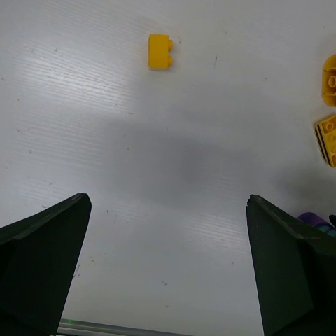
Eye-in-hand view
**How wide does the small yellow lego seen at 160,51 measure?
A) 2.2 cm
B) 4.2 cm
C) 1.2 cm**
A) 2.2 cm

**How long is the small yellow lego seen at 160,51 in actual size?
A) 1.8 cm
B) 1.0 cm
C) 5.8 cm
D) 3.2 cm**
D) 3.2 cm

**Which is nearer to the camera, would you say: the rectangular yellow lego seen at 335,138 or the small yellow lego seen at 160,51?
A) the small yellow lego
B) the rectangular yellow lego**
A) the small yellow lego

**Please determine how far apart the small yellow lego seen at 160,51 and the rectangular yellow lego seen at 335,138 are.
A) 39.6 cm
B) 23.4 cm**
B) 23.4 cm

